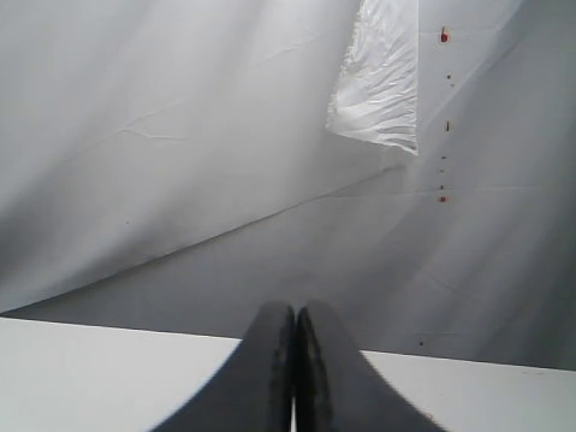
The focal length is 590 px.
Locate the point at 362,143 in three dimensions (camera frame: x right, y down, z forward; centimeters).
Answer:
(12.1, -11.7, 95.6)

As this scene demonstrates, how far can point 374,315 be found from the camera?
1.045m

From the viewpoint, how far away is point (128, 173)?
99.2 centimetres

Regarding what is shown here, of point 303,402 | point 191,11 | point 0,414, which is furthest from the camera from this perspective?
point 191,11

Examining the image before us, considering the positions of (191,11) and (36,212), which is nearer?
(191,11)

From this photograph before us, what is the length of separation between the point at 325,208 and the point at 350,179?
6.6 cm

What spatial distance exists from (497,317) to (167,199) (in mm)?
597

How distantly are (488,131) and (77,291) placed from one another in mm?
759

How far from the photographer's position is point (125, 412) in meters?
0.577

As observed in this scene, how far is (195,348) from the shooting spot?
0.713 metres

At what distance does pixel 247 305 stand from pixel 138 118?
37.1 centimetres

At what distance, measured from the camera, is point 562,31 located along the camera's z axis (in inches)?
35.65

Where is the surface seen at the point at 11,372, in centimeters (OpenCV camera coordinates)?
(-29.7, 16.8, 64.4)

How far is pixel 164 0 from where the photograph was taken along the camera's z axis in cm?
90.3

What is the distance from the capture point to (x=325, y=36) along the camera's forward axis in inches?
35.85

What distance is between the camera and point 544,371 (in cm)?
69.6

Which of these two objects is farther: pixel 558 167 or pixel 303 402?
pixel 558 167

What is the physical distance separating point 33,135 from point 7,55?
128mm

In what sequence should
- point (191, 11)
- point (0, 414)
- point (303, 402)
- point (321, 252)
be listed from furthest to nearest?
point (321, 252)
point (191, 11)
point (0, 414)
point (303, 402)

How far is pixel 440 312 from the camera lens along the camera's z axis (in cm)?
103.1

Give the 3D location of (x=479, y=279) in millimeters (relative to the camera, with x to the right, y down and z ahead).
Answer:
(325, 108, 1012)

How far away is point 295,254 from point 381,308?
18.0 centimetres

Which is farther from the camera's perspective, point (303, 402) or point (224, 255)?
point (224, 255)
